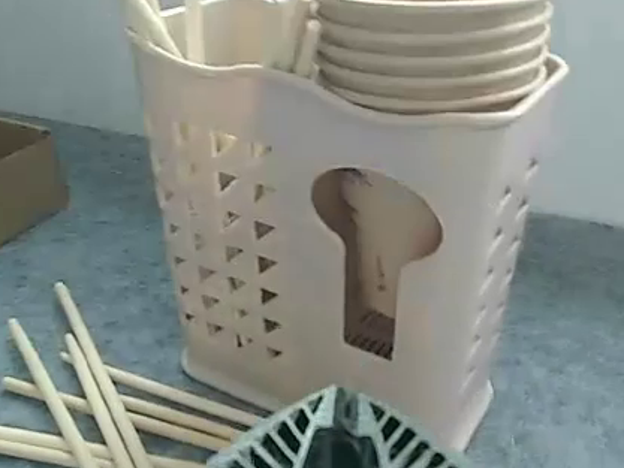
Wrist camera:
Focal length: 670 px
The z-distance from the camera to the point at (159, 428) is 29 cm.
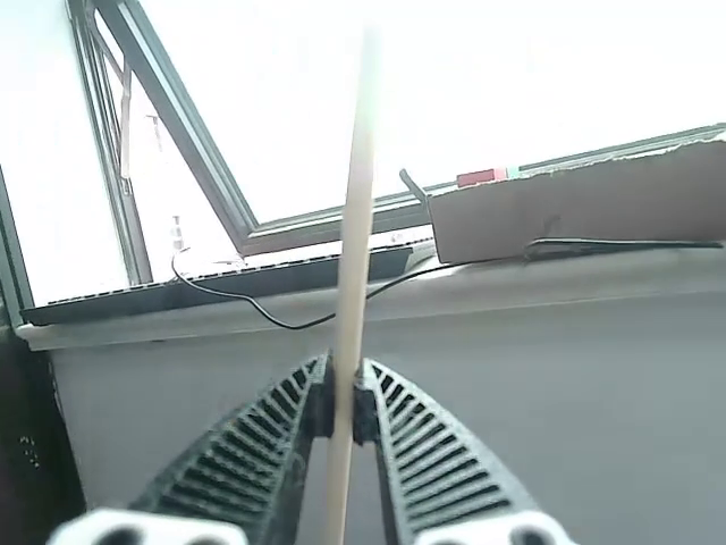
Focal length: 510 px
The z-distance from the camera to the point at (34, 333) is 59 cm.
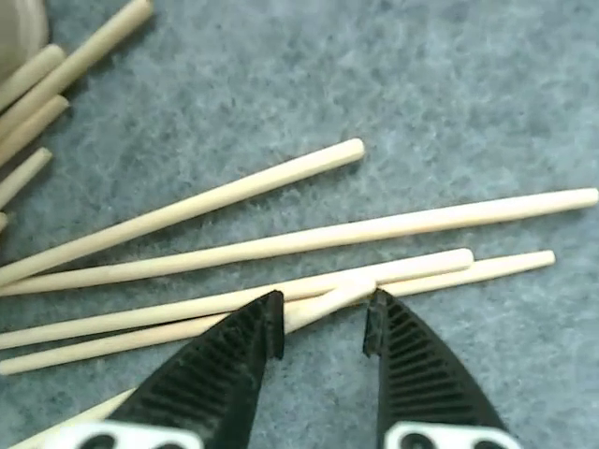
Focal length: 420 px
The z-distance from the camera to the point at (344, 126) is 12 cm.
